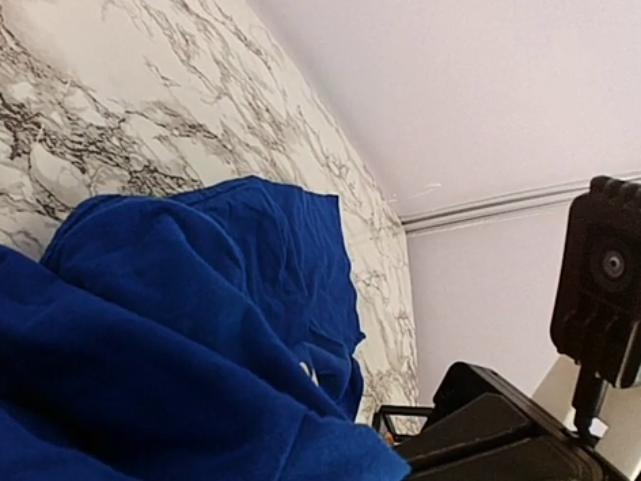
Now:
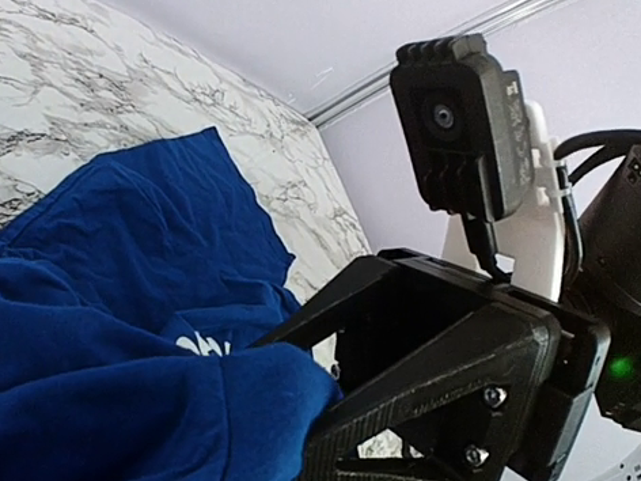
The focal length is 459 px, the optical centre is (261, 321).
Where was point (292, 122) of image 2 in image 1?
[389, 220]
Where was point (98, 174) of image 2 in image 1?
[250, 192]
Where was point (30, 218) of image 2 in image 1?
[192, 199]
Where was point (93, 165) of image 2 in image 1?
[247, 182]
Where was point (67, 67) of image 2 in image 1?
[245, 89]
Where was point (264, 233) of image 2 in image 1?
[347, 305]
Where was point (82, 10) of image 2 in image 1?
[266, 45]
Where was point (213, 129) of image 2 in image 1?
[336, 198]
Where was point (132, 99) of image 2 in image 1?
[284, 142]
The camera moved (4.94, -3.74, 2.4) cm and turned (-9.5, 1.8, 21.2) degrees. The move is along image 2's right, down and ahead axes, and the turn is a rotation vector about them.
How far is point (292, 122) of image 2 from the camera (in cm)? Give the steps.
Same point in image 1: (389, 220)
Lens distortion: too large to triangulate
Estimated depth: about 71.0 cm
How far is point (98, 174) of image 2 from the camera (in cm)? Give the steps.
Same point in image 1: (250, 192)
Lens distortion: too large to triangulate
Estimated depth: about 29.0 cm
